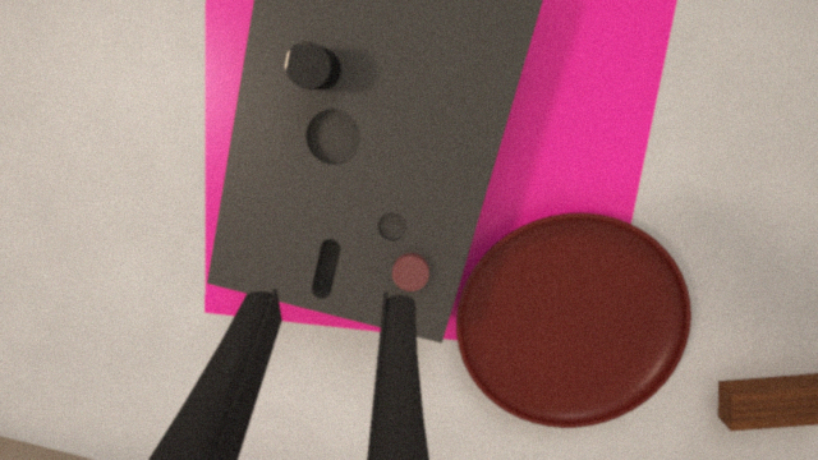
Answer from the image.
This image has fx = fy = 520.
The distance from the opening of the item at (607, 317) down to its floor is 1.1 cm.
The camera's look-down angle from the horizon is 76°.
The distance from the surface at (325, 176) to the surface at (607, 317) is 20.7 cm.
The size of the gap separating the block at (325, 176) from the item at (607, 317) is 0.7 cm.
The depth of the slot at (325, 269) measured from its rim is 1.9 cm.
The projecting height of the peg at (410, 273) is 0.7 cm.
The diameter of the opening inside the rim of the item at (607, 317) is 14.4 cm.
